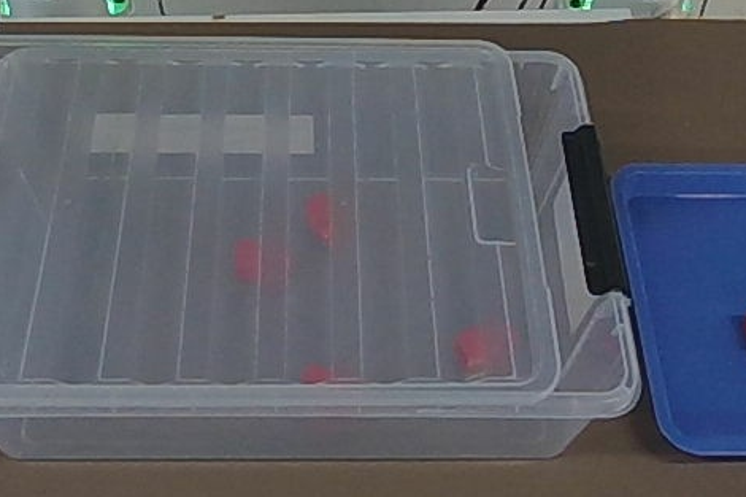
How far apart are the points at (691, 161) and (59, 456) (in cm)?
75.6
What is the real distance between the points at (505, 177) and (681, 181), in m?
0.293
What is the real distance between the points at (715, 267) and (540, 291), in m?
0.316
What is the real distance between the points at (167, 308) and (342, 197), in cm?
18.5
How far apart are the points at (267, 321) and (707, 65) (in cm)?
71.3
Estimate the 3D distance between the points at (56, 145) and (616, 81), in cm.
67.8
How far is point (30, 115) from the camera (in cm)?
91.8
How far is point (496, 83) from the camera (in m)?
0.955
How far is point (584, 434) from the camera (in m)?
0.924
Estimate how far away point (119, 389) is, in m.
0.751
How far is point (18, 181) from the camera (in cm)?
86.9
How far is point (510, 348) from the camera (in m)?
0.792
